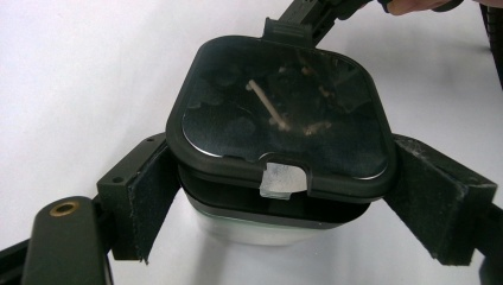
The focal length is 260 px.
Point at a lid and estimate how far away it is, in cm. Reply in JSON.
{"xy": [278, 106], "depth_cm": 8.6}
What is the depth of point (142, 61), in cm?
21.6
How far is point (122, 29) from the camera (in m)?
0.230
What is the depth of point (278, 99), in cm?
8.8
